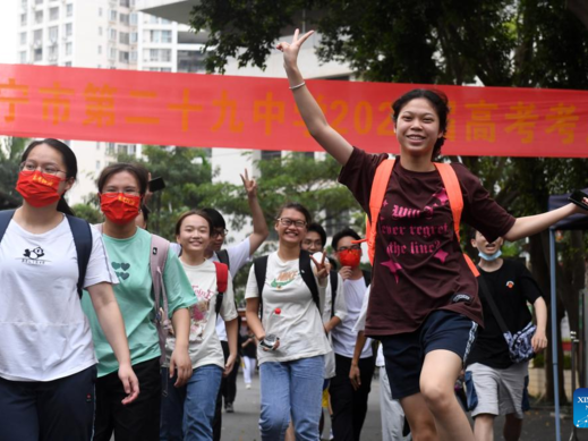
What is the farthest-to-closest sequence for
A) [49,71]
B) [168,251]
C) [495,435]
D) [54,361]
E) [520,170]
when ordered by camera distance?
[520,170] → [495,435] → [49,71] → [168,251] → [54,361]

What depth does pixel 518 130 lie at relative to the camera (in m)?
11.3

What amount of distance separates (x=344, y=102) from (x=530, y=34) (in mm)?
6030

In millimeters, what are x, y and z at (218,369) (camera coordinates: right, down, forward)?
(-511, 999, 7184)

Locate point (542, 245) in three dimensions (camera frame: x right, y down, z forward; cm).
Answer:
(459, 46, 1980)

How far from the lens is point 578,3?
12.1 metres

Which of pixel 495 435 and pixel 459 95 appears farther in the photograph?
pixel 495 435

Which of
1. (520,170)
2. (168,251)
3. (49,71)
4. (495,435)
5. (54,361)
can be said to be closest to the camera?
(54,361)

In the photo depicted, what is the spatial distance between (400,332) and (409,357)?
0.13 m

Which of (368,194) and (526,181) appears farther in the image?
(526,181)

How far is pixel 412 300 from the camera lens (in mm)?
4875

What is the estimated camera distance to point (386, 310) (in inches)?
195

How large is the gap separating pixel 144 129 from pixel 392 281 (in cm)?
621

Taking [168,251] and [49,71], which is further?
[49,71]

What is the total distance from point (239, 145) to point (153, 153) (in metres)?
31.8

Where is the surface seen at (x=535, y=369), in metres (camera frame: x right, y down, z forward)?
(5.89, 3.62, 26.10)

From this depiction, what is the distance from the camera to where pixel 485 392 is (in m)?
8.17

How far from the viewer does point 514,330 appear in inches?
324

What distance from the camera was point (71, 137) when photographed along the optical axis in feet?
34.6

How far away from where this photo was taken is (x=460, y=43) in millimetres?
16753

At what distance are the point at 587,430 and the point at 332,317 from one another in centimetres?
746

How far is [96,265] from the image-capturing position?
486 centimetres

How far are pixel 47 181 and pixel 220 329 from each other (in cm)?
416
